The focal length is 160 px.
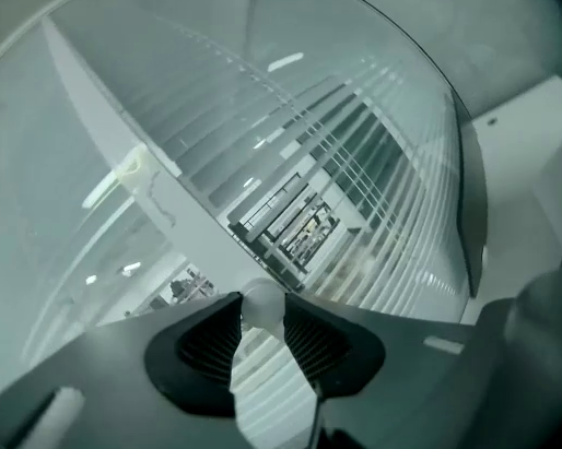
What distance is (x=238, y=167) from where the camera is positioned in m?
0.15

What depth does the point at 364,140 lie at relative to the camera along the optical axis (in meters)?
0.20

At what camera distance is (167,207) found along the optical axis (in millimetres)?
99

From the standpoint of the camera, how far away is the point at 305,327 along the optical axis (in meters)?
0.08

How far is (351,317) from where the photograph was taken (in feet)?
0.22

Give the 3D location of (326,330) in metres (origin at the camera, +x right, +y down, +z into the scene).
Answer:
(0.021, 0.046, 0.066)

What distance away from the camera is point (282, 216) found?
158mm

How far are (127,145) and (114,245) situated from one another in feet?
0.30

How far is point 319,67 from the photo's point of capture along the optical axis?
0.19 m

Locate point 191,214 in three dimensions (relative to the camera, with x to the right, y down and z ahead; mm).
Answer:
(-61, -6, 103)

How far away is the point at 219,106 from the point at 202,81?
0.05m

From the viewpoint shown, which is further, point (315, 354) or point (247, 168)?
point (247, 168)

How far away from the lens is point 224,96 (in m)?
0.15

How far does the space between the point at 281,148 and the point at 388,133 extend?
19.0 centimetres

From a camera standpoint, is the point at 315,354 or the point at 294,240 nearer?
the point at 315,354

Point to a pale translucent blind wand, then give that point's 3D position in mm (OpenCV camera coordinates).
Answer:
[261,300], at (-12, 51, 104)

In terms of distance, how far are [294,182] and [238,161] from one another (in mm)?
60

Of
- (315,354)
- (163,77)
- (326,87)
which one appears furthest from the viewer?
(326,87)
